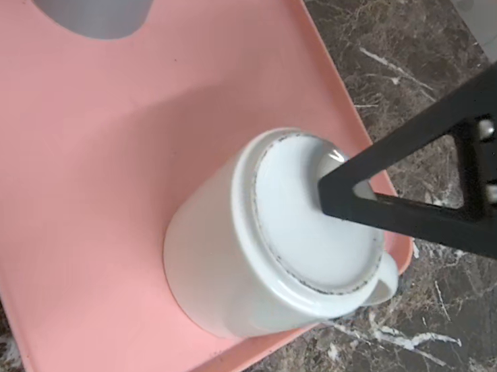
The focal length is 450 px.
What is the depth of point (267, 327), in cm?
21.4
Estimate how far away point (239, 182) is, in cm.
19.2
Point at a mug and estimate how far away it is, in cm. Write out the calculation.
Location: (274, 244)
Edge pixels: (236, 158), (303, 327)
Apparent size = √((303 − 236)² + (327 − 158)²) = 182 px
Real size ≈ 7.4 cm
Depth = focal length × real size / apparent size = 450 × 7.4 / 182 = 18.3 cm
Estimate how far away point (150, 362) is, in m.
0.228
